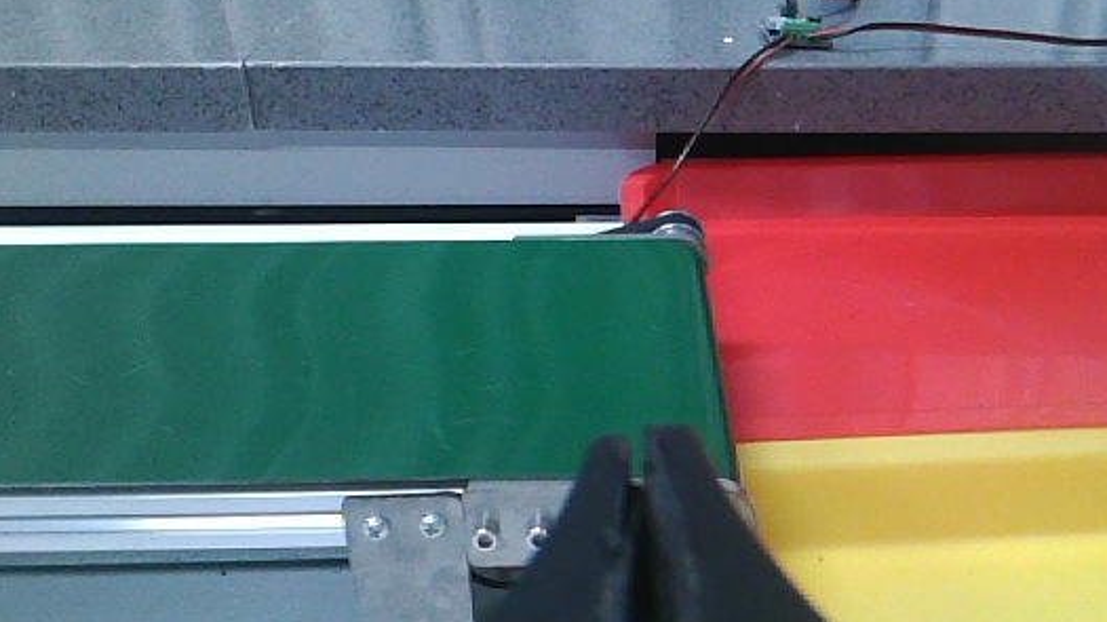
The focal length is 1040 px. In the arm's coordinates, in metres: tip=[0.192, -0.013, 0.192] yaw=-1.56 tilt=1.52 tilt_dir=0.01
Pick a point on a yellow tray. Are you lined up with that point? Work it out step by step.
Yellow tray: at (1086, 593)
Going straight down, the gripper lands: below the picture
Error right in the picture: about 0.140 m
Error up in the picture: about 0.172 m
Picture right, in the arm's axes = (cos(yaw), sin(yaw)) = (cos(-1.56), sin(-1.56)) = (0.011, -1.000)
Picture up, in the arm's axes = (-sin(yaw), cos(yaw)) = (1.000, 0.011)
Move = error right * picture right + error up * picture up = 0.140 * (0.011, -1.000) + 0.172 * (1.000, 0.011) = (0.174, -0.138) m
New position = tip + move = (0.192, -0.013) + (0.174, -0.138) = (0.366, -0.151) m
Distance to move = sqrt(0.174^2 + (-0.138)^2) = 0.222 m
Lined up (within 0.02 m)? 0.222 >= 0.02, so no
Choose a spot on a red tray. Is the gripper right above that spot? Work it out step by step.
Red tray: at (907, 296)
Going straight down, the gripper lands: below the picture
Error right in the picture: about 0.129 m
Error up in the picture: about 0.371 m
Picture right, in the arm's axes = (cos(yaw), sin(yaw)) = (cos(-1.56), sin(-1.56)) = (0.011, -1.000)
Picture up, in the arm's axes = (-sin(yaw), cos(yaw)) = (1.000, 0.011)
Move = error right * picture right + error up * picture up = 0.129 * (0.011, -1.000) + 0.371 * (1.000, 0.011) = (0.372, -0.125) m
New position = tip + move = (0.192, -0.013) + (0.372, -0.125) = (0.564, -0.138) m
Distance to move = sqrt(0.372^2 + (-0.125)^2) = 0.392 m
Lined up (within 0.02 m)? 0.392 >= 0.02, so no
